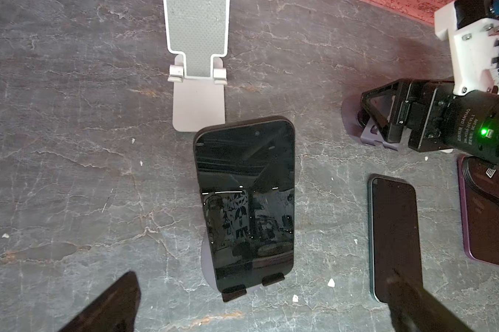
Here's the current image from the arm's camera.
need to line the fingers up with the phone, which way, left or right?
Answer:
left
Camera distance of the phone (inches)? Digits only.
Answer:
7.3
